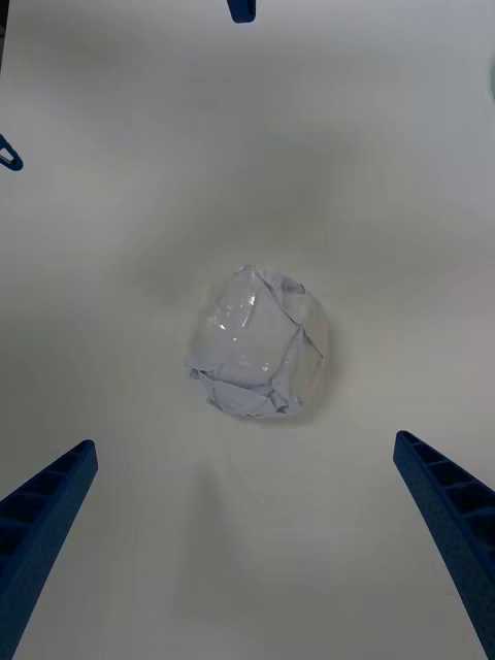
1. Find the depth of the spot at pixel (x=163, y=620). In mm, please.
209
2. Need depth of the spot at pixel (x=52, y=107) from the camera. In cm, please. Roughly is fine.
33
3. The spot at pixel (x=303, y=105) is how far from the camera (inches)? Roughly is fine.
12
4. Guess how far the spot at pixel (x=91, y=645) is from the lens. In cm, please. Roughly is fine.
21
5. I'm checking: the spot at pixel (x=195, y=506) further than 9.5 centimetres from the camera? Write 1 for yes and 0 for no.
1
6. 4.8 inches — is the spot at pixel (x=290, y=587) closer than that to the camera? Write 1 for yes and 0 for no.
0
